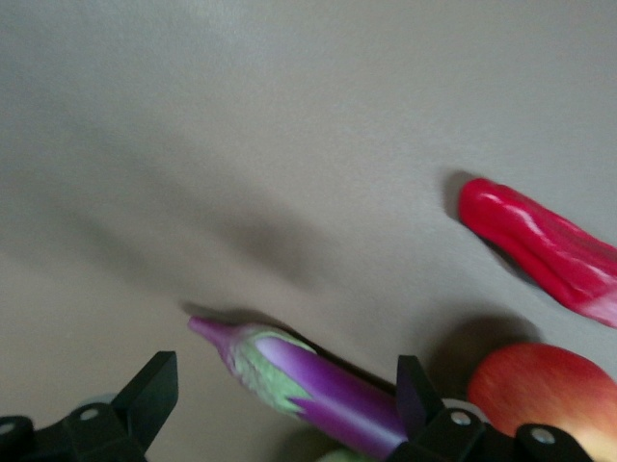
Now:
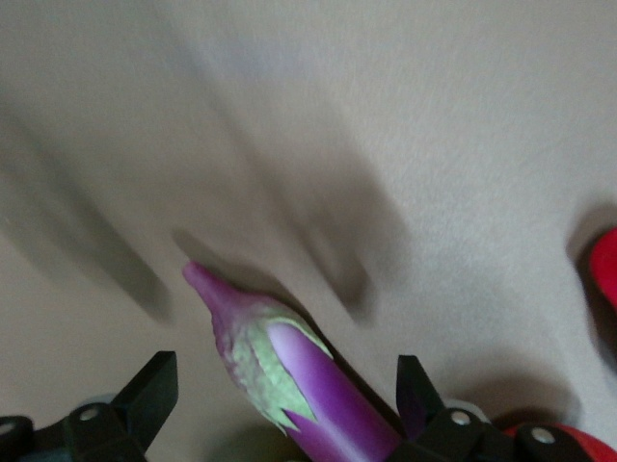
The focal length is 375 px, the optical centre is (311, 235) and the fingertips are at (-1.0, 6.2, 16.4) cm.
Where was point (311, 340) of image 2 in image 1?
[291, 342]
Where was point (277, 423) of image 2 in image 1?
[288, 411]
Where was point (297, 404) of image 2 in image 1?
[293, 390]
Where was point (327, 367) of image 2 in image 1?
[309, 357]
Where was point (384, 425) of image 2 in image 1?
[371, 389]
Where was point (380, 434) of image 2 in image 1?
[370, 396]
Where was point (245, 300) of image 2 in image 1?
[234, 330]
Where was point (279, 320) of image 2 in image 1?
[262, 335]
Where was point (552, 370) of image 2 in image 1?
[493, 304]
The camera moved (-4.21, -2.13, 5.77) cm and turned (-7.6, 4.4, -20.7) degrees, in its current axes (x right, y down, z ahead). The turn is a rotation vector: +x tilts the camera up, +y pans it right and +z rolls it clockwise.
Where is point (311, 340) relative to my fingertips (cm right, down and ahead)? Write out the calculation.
Same point in image 1: (291, 342)
Lens distortion: small
Corrected for the turn = (291, 342) rotated by (7.6, -4.4, 20.7) degrees = (236, 273)
Parallax in x = 236 - 311 = -75 px
Pixels from centre = 236 - 311 = -75 px
Depth = (focal length × move right - pixels from centre × move ahead) / parallax = (375 × (-4.21) - (-75) × 5.77) / (-75) = (-1578.75 - (-432.75)) / (-75) = -1146 / (-75) = 15.3 cm
Right of the camera = (x - centre x) × depth / focal length = (311 - 311) × 15.3 / 375 = 0.0 cm
Down from the camera = (y - centre y) × depth / focal length = (340 - 235) × 15.3 / 375 = 4.3 cm
Offset = (right, down, depth) - fingertips = (0.0, 4.3, 15.3) - (-1.0, 6.2, 16.4) = (1.0, -1.9, -1.1) cm
Is that point where the fingertips would close? no
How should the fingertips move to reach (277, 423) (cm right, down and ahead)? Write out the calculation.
Same point in image 1: (288, 411)
Lens distortion: small
Corrected for the turn = (288, 411) rotated by (7.6, -4.4, 20.7) degrees = (211, 333)
Parallax in y = 333 - 423 = -90 px
Pixels from centre = 333 - 235 = 98 px
Depth = (focal length × move down - pixels from centre × move ahead) / parallax = (375 × (-2.13) - 98 × 5.77) / (-90) = (-798.75 - 565.46) / (-90) = -1364.21 / (-90) = 15.2 cm
Right of the camera = (x - centre x) × depth / focal length = (277 - 311) × 15.2 / 375 = -1.4 cm
Down from the camera = (y - centre y) × depth / focal length = (423 - 235) × 15.2 / 375 = 7.6 cm
Offset = (right, down, depth) - fingertips = (-1.4, 7.6, 15.2) - (-1.0, 6.2, 16.4) = (-0.4, 1.4, -1.2) cm
Is that point where the fingertips would close? maybe
